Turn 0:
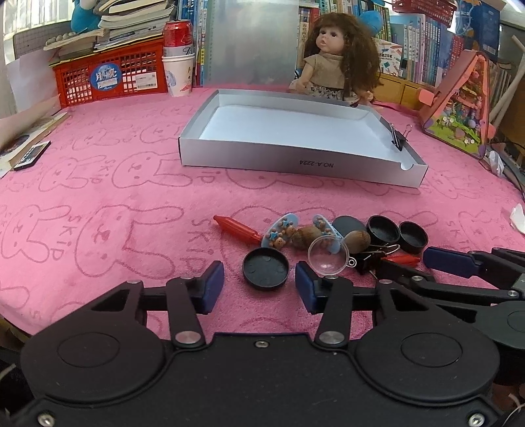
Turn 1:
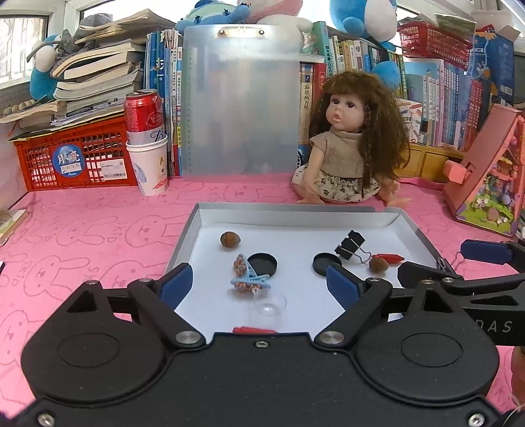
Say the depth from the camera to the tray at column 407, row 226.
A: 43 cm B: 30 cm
B
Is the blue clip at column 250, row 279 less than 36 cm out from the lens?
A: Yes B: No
A
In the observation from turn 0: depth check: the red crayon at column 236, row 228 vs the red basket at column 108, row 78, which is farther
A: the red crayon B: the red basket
B
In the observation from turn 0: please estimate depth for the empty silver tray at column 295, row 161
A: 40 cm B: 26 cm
B
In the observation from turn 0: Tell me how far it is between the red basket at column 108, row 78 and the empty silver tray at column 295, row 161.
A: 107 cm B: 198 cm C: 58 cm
C
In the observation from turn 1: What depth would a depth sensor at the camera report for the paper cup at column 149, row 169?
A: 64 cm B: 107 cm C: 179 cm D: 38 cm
D
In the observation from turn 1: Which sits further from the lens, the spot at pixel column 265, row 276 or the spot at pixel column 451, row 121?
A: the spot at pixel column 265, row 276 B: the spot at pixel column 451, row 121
B
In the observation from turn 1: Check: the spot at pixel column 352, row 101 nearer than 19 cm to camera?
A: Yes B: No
B
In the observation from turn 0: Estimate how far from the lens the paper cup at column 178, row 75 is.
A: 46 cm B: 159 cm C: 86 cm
A
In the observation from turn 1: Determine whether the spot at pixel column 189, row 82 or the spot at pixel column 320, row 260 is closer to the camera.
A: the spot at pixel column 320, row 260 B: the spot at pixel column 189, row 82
A
